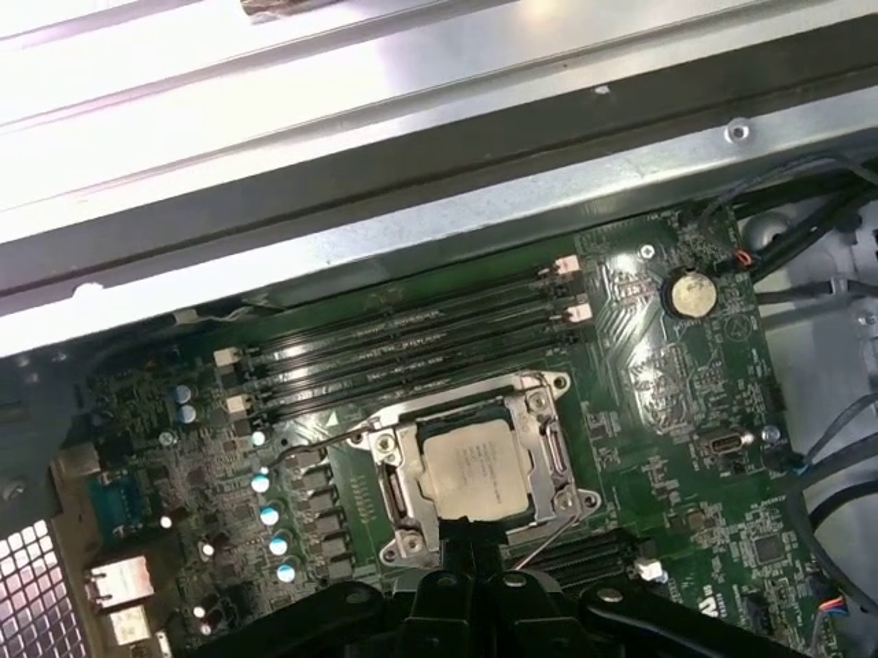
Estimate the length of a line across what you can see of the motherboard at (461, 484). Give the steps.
Actual span ≈ 29.4 cm
Endpoints: (126, 552), (782, 421)
Span in pixels = √((782 − 126)² + (552 − 421)²) = 669 px
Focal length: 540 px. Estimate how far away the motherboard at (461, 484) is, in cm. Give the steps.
Distance from the camera = focal length × actual span ÷ span in pixels = 540 × 29.4 ÷ 669 = 23.7 cm
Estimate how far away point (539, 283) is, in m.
0.242
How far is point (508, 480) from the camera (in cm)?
23.9
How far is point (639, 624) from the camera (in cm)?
10.0
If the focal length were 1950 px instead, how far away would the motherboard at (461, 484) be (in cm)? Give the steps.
Distance from the camera = focal length × actual span ÷ span in pixels = 1950 × 29.4 ÷ 669 = 85.7 cm
